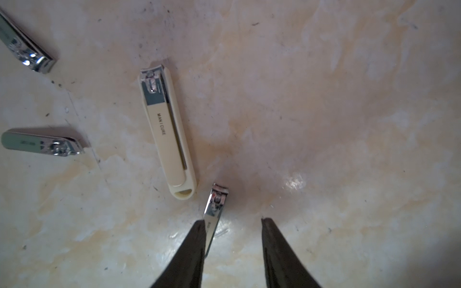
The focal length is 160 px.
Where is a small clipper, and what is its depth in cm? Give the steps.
Pixel: (156, 82)
Edge pixels: (153, 136), (183, 129)
Apparent size = sqrt((183 - 153)**2 + (136 - 129)**2) = 31 px
True size ~ 2.2 cm
Depth = focal length * true size / apparent size = 160 * 2.2 / 31 = 11.4 cm
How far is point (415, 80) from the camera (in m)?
0.12
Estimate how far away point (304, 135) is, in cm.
12.4
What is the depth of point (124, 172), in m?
0.12
